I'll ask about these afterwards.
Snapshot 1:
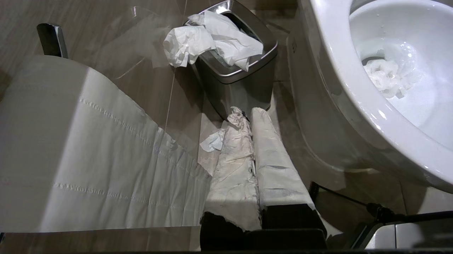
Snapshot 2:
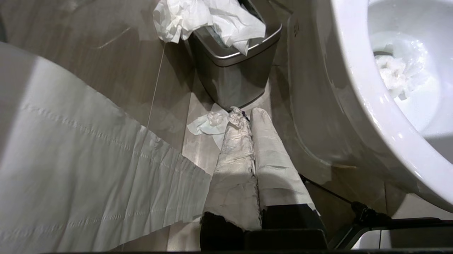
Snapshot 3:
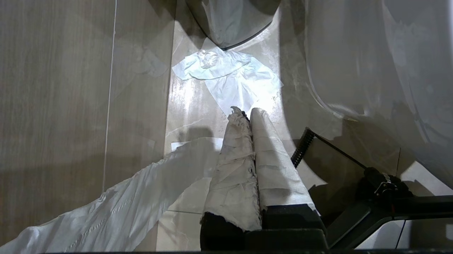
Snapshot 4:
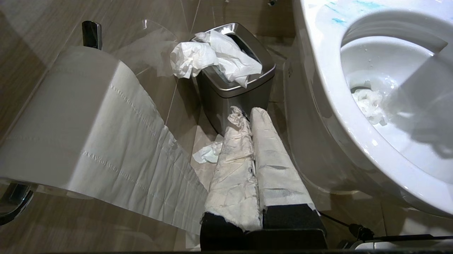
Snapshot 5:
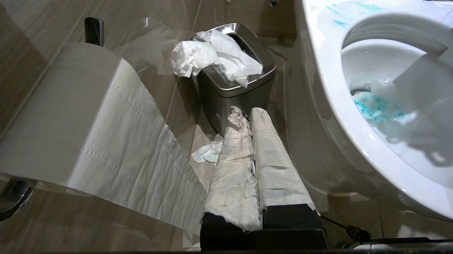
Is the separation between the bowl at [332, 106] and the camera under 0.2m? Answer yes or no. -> No
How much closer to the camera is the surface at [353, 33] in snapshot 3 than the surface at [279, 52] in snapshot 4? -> 0.654m
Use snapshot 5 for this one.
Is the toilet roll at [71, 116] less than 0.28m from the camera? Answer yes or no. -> Yes
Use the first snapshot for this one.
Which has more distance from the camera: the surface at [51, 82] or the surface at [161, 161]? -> The surface at [161, 161]
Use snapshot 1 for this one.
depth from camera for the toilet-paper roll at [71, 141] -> 0.123m
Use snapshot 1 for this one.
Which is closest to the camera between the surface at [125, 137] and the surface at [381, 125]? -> The surface at [125, 137]
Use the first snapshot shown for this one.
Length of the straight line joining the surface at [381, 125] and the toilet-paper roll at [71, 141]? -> 0.322m
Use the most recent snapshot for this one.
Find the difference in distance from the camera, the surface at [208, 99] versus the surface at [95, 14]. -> 0.392m
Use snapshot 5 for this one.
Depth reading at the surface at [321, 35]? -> 0.428m
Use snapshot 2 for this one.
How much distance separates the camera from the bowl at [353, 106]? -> 0.302m
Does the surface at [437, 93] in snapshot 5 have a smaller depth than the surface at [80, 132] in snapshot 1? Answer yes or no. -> No
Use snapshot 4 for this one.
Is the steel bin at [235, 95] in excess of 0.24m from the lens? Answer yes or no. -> Yes
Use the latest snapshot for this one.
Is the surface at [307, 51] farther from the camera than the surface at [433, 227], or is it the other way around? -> The surface at [433, 227]
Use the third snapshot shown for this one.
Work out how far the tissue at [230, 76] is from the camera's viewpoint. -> 0.547m
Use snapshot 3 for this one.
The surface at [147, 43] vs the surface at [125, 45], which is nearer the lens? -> The surface at [125, 45]
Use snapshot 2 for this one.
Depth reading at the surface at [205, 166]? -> 0.657m
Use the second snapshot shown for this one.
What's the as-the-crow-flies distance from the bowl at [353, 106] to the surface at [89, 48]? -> 0.323m
